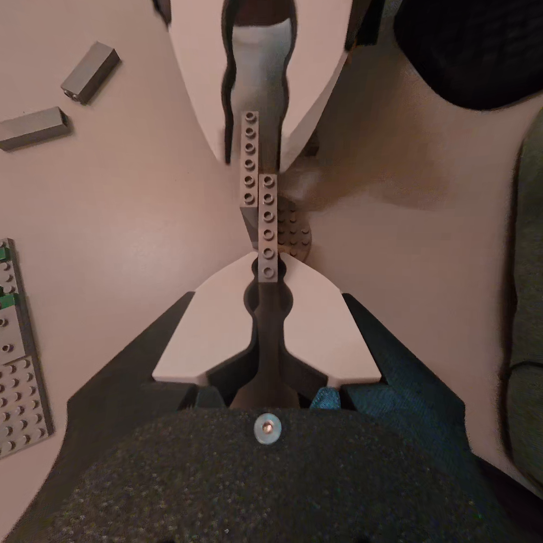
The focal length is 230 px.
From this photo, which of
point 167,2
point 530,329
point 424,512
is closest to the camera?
point 424,512

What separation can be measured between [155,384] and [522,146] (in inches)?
11.27

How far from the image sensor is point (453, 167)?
17.4 cm

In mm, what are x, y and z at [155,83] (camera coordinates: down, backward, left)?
(-149, -181, 92)

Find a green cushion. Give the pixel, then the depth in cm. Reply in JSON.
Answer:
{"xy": [529, 264], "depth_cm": 14.6}

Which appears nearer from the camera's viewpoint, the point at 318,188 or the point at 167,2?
the point at 167,2

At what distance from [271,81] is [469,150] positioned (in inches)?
6.49

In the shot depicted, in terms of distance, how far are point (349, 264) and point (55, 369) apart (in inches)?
7.87

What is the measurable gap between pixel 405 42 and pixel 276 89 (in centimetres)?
11.6

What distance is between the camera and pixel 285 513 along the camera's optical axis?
38 millimetres

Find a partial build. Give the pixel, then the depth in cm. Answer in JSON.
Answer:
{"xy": [17, 382], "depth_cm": 13.5}

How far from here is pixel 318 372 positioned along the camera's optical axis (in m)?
0.065

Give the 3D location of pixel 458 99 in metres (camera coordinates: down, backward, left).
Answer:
(-0.136, -0.180, -0.148)

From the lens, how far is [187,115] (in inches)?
6.97

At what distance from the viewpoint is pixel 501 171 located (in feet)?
0.570

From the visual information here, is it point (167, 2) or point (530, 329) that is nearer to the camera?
point (167, 2)

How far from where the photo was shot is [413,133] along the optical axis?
178 millimetres

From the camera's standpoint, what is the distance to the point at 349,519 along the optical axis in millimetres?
38

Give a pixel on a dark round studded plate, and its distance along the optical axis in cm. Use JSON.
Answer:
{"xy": [293, 232], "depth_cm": 16.0}

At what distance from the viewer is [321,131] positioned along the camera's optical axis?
0.177 metres
